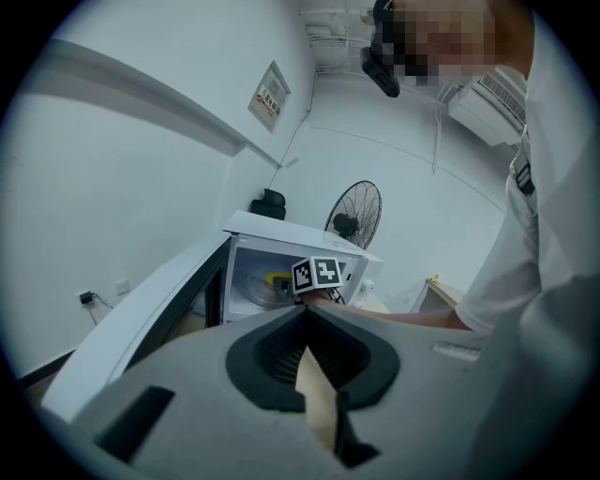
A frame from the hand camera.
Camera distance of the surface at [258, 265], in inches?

21.5 inches

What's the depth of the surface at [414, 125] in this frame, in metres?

1.189 metres

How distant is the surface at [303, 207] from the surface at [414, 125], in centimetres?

178.9 centimetres

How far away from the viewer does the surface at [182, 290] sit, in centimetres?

8.9 centimetres

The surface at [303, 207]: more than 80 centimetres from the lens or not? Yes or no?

yes

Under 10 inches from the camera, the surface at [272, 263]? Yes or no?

no

